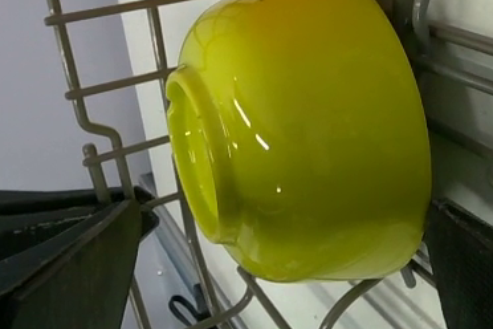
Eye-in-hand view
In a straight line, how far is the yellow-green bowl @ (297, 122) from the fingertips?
2.9 centimetres

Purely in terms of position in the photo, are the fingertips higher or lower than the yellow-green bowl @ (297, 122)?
lower

